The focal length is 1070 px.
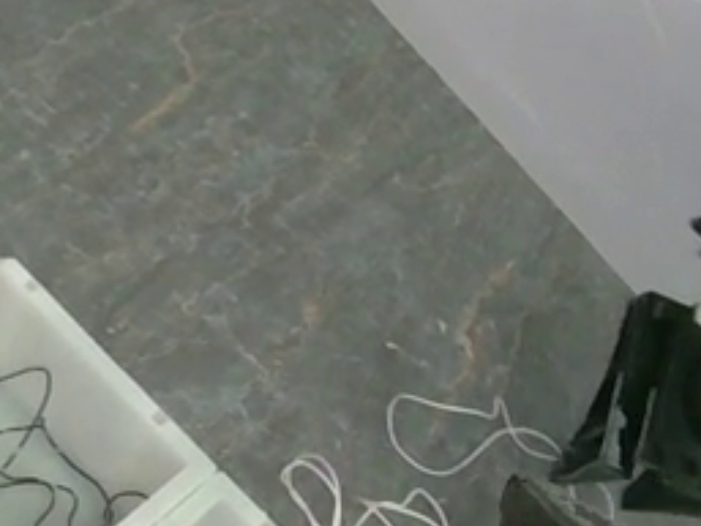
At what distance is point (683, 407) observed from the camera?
55.9 cm

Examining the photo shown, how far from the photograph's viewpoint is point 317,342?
65.8 centimetres

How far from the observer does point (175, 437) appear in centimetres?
47.8

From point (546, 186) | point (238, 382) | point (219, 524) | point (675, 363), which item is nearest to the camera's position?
point (219, 524)

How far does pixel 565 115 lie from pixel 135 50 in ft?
1.137

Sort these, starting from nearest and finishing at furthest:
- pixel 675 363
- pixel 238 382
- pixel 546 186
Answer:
1. pixel 675 363
2. pixel 238 382
3. pixel 546 186

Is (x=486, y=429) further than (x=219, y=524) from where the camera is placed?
Yes

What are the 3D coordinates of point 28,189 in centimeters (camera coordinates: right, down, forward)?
(-19.3, -4.4, 62.9)

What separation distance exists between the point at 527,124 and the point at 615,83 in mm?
77

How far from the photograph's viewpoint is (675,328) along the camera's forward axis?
0.578 meters

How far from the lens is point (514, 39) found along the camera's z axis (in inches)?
35.20

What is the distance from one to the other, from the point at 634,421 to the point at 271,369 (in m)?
0.203

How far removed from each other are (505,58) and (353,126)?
172 millimetres

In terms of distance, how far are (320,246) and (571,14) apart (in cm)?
29.3

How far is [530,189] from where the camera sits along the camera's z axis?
2.799 feet

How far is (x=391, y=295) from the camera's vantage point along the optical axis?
2.340ft

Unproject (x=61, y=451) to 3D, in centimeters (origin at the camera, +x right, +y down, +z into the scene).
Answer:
(-14.6, 9.5, 52.3)

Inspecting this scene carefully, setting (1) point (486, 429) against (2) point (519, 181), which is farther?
(2) point (519, 181)

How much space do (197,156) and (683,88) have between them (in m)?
0.357

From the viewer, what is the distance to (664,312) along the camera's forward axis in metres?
0.586

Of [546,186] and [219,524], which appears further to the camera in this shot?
[546,186]

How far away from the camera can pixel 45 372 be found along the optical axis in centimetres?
50.3

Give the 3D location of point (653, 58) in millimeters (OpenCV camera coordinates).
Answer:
(216, -146, 826)
